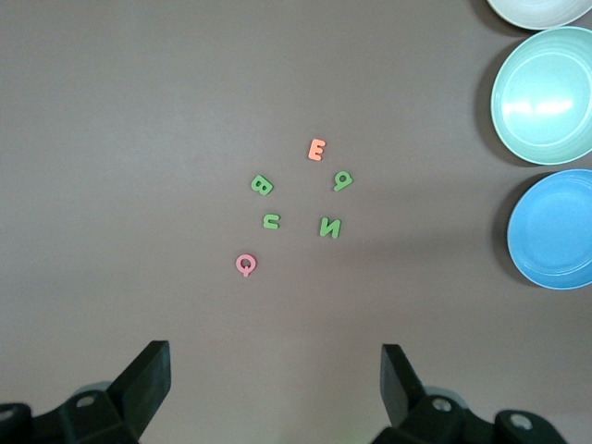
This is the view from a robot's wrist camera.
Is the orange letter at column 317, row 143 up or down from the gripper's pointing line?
up

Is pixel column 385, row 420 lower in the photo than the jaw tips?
Yep.

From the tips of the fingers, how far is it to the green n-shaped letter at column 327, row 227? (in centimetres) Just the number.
44.0

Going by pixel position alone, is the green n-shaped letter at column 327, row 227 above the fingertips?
Yep.

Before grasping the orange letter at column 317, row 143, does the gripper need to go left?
Nope.

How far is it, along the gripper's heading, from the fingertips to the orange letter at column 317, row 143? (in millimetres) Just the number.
420

